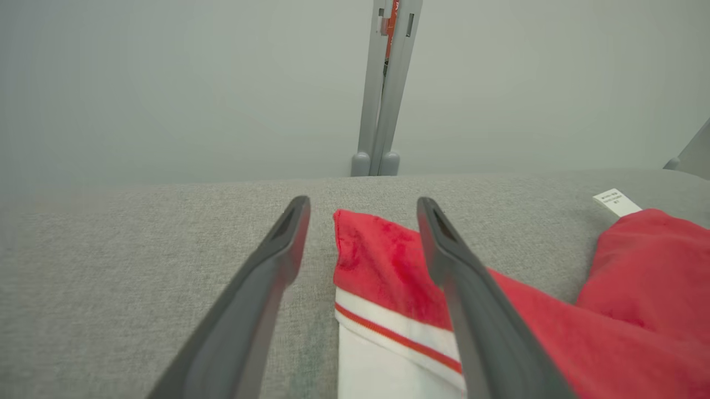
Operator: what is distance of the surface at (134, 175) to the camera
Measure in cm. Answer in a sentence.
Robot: The range from the camera to the surface at (134, 175) is 51.2 centimeters.
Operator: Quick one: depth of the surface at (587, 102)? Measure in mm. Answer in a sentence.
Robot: The surface at (587, 102) has a depth from the camera of 589 millimeters.
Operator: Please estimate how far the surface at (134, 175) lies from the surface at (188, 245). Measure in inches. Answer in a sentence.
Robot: The segment joining the surface at (134, 175) and the surface at (188, 245) has a length of 18.2 inches.
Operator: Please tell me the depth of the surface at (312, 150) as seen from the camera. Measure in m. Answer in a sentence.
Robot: The surface at (312, 150) has a depth from the camera of 0.547 meters.
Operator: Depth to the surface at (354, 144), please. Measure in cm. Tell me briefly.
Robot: The surface at (354, 144) is at a depth of 55.6 centimeters.
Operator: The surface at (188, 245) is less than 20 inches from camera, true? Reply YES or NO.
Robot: YES.
